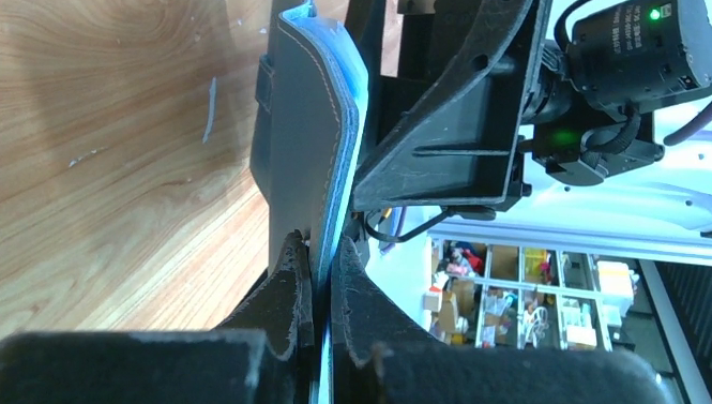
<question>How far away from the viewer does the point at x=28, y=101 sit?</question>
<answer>Approx. 135mm.</answer>
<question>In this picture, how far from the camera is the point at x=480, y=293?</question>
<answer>Approx. 5237mm.</answer>
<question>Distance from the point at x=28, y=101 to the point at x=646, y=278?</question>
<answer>Approx. 5990mm.</answer>
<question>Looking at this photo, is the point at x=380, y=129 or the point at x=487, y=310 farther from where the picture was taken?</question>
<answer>The point at x=487, y=310.</answer>
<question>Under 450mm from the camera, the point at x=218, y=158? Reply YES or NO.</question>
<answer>YES.</answer>
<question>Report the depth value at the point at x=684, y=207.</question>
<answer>Approx. 459mm.</answer>
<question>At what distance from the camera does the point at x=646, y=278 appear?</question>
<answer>Approx. 5132mm.</answer>
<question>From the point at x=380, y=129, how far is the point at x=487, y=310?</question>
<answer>Approx. 5124mm.</answer>
